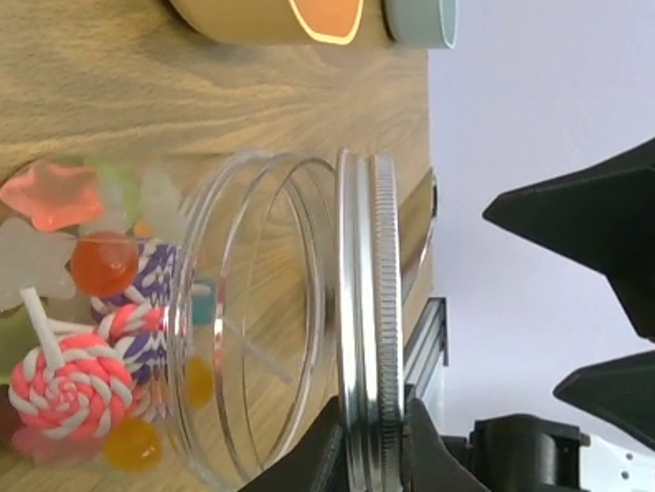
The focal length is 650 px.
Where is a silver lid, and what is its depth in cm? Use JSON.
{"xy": [368, 200], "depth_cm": 12.9}
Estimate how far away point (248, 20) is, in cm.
19.5
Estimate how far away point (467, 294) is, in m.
0.800
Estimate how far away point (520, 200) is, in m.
0.249
